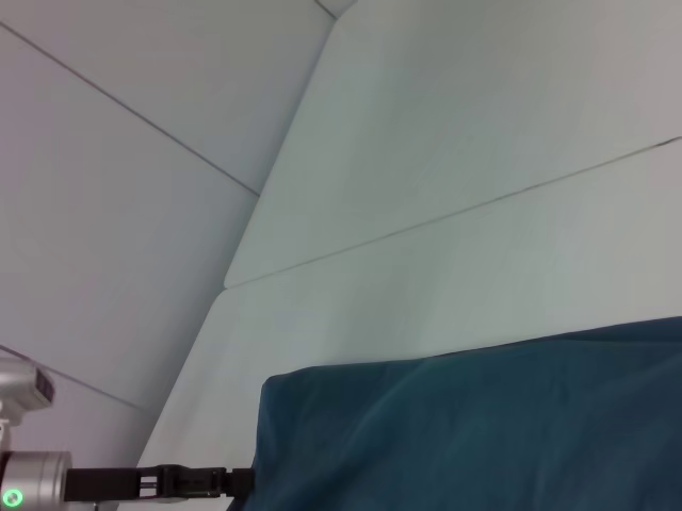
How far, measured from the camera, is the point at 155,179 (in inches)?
40.27

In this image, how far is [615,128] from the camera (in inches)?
18.92

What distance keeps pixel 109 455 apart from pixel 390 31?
0.77 m

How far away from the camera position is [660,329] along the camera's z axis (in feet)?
1.16

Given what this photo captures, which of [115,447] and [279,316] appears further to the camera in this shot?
[115,447]

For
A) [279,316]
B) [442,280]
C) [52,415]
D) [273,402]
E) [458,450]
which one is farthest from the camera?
[52,415]

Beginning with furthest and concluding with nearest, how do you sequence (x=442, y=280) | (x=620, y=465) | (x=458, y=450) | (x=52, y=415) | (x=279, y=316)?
(x=52, y=415), (x=279, y=316), (x=442, y=280), (x=458, y=450), (x=620, y=465)

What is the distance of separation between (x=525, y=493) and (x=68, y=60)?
88.5 centimetres

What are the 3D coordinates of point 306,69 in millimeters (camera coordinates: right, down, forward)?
(-78, -357, 1219)

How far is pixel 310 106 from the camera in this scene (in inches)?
44.52

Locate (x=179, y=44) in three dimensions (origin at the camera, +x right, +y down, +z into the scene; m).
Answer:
(-0.275, -0.352, 1.064)

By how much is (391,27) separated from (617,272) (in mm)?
708

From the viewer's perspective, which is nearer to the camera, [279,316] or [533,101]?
[533,101]

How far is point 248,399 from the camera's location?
74.1cm

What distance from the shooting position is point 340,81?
1.07 m

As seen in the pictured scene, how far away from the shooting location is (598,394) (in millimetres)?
361

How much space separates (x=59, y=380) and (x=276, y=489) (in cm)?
51.1

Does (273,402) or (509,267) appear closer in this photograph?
(509,267)

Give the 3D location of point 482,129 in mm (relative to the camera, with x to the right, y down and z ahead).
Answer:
(131, -126, 630)

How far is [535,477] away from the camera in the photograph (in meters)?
0.37

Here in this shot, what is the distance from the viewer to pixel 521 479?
37.3 centimetres

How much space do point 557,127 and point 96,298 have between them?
2.355 feet

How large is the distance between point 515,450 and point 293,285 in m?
0.46
